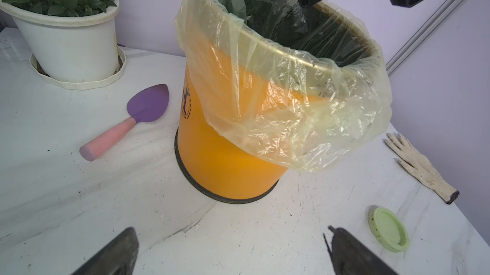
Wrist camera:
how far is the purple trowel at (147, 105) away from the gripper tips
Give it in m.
Close to 0.375 meters.

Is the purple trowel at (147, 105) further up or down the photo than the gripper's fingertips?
The purple trowel at (147, 105) is further up in the photo.

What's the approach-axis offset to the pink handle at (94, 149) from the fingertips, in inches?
7.3 inches in the pointing direction.

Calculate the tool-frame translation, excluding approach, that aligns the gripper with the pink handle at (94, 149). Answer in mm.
It's 218 millimeters to the left and 69 millimeters down in the gripper's frame.

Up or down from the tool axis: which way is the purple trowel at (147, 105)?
Go down.

